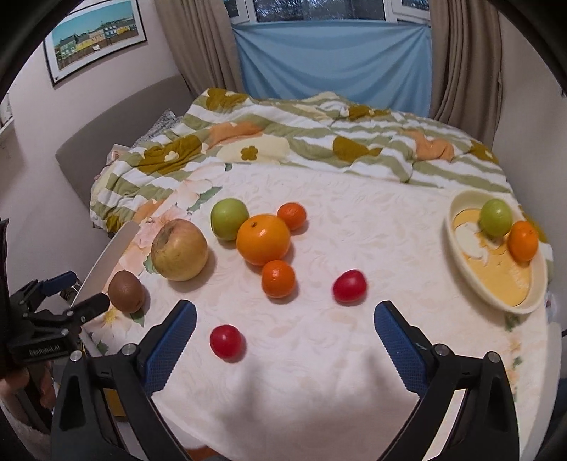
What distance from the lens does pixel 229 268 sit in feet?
0.825

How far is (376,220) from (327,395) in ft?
0.693

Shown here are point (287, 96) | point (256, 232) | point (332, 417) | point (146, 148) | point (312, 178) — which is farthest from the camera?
point (287, 96)

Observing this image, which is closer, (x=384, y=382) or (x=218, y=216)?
(x=384, y=382)

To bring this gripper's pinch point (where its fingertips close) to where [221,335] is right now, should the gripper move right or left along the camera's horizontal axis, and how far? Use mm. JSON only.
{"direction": "left", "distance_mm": 56}

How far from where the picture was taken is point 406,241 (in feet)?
0.771

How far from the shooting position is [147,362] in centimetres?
5.8

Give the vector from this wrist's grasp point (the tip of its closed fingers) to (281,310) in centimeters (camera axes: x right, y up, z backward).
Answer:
(-0.3, -3.1, -8.1)

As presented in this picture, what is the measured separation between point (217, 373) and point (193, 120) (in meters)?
1.164

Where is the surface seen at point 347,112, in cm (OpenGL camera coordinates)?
(32.1, 65.2, -91.5)

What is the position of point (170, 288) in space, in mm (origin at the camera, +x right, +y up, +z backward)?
(-143, -58, -245)

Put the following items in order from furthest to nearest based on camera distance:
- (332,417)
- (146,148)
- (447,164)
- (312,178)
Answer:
(146,148) → (447,164) → (312,178) → (332,417)

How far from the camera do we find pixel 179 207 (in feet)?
1.132

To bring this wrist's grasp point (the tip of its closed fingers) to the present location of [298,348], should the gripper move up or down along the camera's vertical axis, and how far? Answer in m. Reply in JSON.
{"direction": "down", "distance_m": 0.060}

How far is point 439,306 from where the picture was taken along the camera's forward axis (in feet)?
0.586

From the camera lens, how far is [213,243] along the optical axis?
0.917 feet

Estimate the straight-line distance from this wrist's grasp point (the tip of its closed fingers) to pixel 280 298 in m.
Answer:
0.092

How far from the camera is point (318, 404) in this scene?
147 millimetres

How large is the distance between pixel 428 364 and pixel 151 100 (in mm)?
1666

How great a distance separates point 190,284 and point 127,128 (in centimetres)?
130.4

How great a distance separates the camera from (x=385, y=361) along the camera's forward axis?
16.0cm

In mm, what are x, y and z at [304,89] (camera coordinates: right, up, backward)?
(146, 1070, -1241)

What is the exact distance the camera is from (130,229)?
0.298 metres

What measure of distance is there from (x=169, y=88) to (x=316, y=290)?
1.688m

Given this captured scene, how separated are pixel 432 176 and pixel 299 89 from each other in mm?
1144

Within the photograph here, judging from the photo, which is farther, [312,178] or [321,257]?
[312,178]
